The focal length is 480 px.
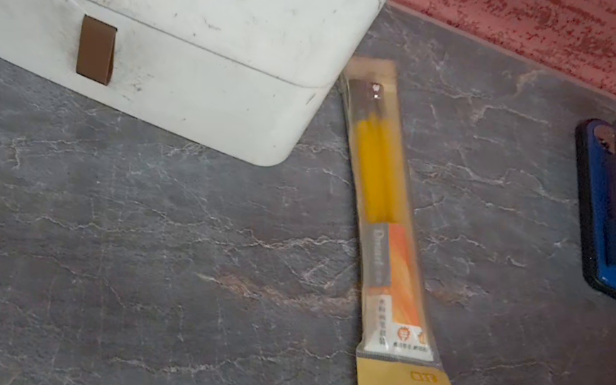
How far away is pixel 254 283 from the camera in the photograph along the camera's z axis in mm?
286

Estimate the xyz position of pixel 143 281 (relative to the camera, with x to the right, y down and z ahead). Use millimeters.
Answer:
(-93, 47, 257)

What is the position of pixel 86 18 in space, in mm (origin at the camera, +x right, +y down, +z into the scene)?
(-124, -92, 250)

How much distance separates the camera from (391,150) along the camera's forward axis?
1.191 ft

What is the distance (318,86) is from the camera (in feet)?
0.91

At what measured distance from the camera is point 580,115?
1.614ft

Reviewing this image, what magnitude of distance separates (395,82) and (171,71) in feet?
0.63

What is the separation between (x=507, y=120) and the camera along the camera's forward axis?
45.2cm

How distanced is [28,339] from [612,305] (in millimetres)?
383

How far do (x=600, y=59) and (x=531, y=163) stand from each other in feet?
0.55

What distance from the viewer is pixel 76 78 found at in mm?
287

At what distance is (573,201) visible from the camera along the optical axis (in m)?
0.43

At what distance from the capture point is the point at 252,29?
245mm

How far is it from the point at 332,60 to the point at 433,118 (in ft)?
0.59

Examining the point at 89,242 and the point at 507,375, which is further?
the point at 507,375

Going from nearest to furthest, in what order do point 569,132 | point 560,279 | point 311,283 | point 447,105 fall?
point 311,283 → point 560,279 → point 447,105 → point 569,132

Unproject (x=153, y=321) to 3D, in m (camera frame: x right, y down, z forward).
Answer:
(-0.085, 0.067, 0.248)

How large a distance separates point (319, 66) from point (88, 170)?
14.7 cm

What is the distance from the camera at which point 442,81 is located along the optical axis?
448mm

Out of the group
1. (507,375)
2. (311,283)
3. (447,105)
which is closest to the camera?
(311,283)

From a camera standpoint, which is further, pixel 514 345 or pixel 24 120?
pixel 514 345

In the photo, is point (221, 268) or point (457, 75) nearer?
point (221, 268)

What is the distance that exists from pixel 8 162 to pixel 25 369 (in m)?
0.12
